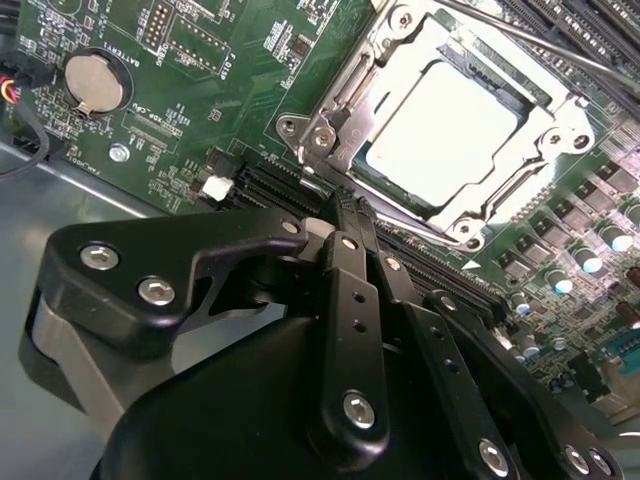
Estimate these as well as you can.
The cpu cover at (561, 124) has a depth from the camera of 140 mm.
Between the spot at pixel (565, 61) and the spot at pixel (591, 450), the nearer to the camera turns out to be the spot at pixel (591, 450).
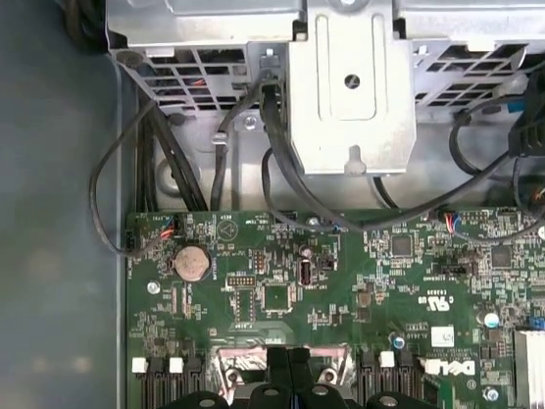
The finned heat sink at (544, 365) has a depth from the camera of 215 mm.
Between the spot at pixel (224, 92) and the spot at pixel (288, 120), the nearer to the camera turns out to be the spot at pixel (288, 120).
